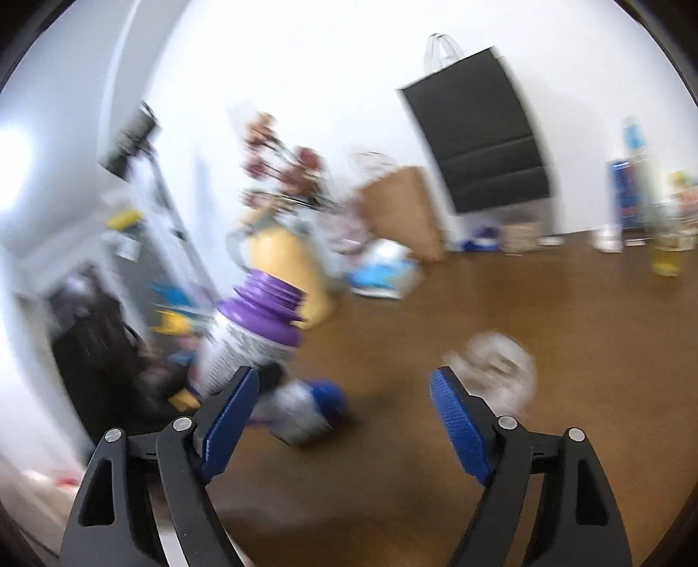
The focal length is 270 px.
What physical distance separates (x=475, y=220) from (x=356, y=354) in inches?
18.77

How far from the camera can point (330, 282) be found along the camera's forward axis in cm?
83.2

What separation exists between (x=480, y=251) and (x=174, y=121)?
1.743 m

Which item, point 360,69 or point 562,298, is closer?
point 562,298

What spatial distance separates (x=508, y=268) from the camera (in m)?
0.486

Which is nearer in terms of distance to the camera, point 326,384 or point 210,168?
point 326,384

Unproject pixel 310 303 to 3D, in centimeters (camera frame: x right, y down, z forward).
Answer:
(-8.4, 2.1, 66.0)

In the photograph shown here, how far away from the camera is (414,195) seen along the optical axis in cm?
64.0

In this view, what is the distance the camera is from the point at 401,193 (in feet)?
2.169

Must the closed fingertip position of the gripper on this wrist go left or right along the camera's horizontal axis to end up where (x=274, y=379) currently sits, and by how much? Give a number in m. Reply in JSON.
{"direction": "left", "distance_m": 0.044}

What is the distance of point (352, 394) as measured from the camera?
0.364m

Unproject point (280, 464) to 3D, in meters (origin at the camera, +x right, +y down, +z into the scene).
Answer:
(-0.082, 0.215, 0.285)

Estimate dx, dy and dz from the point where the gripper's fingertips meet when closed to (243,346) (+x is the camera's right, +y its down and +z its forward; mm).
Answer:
(-61, -7, 20)

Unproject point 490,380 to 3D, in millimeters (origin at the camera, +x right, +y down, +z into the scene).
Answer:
(116, 68, 183)

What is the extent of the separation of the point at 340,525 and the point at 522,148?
62.9 cm

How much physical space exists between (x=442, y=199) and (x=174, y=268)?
99.24 inches

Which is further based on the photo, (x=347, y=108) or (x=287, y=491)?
(x=347, y=108)

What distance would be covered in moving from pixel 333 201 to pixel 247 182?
1.801ft

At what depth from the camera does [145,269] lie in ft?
7.221

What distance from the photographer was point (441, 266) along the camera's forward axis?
25.42 inches

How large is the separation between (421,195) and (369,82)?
0.361 meters

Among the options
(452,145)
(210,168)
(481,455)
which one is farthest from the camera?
(210,168)

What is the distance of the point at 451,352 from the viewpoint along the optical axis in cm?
35.6

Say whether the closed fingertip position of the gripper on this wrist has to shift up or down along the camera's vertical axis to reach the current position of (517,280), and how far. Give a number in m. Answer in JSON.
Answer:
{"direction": "up", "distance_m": 0.064}

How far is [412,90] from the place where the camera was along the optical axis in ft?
1.450

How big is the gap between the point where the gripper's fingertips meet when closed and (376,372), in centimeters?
27.7

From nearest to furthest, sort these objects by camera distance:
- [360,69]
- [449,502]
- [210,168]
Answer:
[449,502]
[360,69]
[210,168]
